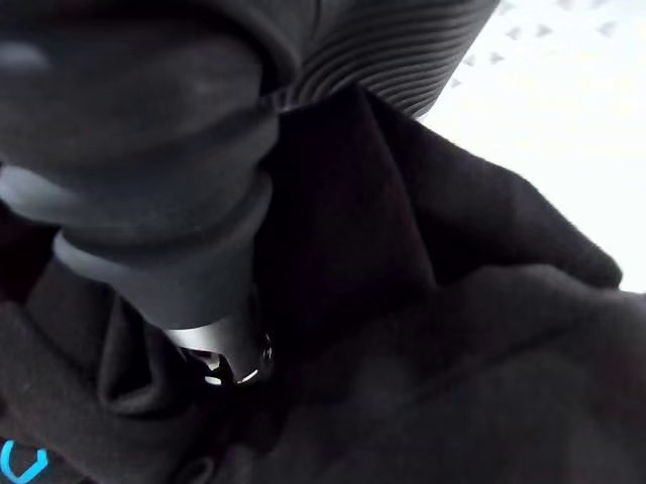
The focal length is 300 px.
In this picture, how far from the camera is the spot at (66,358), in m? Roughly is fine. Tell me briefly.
Roughly 0.08 m.
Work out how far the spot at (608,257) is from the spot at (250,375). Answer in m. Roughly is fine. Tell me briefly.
Roughly 0.10 m.
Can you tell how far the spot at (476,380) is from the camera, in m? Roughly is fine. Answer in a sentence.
The camera is 0.06 m from the spot at (476,380).
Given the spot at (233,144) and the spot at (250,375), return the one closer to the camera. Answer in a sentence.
Pretty sure it's the spot at (233,144).
